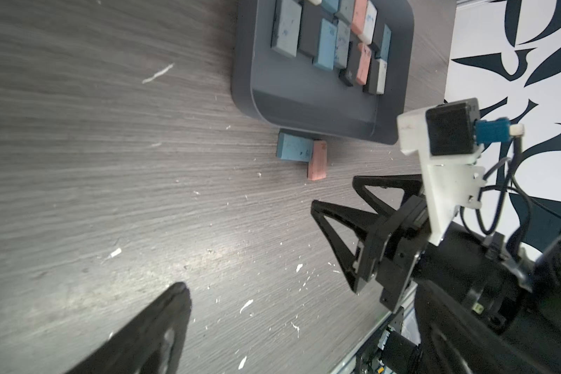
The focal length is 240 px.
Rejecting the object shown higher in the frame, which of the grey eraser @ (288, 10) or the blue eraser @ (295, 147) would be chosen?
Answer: the blue eraser
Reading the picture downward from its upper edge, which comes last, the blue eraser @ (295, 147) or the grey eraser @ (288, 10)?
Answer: the blue eraser
